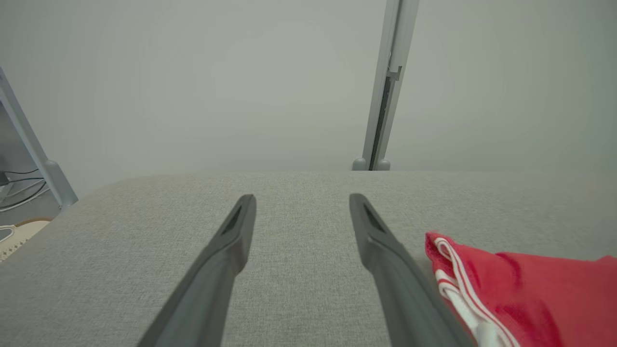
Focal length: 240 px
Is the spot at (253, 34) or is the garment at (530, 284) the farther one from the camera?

The spot at (253, 34)

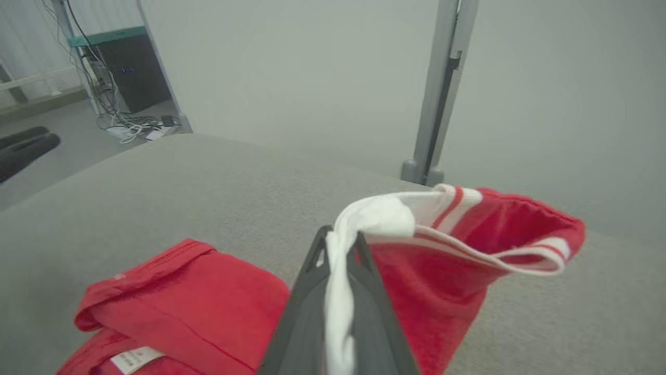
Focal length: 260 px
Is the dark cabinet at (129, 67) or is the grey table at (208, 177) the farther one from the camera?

The dark cabinet

